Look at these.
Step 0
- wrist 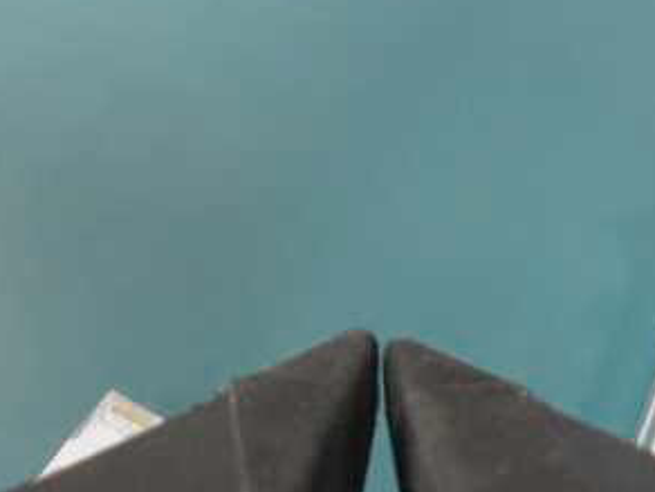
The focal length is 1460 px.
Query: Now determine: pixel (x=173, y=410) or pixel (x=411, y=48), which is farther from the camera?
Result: pixel (x=411, y=48)
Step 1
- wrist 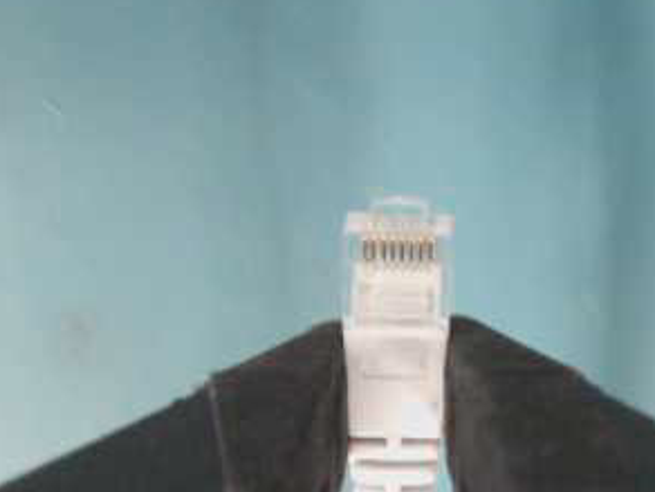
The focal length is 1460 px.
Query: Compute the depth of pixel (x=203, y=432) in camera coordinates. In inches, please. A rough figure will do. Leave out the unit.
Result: 4
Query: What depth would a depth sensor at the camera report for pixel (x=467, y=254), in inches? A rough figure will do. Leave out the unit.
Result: 8
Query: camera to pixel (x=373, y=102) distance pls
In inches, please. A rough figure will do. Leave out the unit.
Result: 8
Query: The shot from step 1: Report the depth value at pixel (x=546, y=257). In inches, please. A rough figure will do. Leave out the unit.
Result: 8
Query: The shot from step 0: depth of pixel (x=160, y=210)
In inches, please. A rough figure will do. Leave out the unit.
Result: 12
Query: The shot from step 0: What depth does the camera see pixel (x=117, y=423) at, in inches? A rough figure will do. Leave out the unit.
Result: 10
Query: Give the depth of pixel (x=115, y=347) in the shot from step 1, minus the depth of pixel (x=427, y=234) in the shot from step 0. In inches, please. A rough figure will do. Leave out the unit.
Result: -4
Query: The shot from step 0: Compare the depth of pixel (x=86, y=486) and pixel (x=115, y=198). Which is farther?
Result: pixel (x=115, y=198)
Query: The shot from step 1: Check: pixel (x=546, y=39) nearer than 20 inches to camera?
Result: yep
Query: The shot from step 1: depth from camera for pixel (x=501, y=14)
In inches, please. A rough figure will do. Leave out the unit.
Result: 8
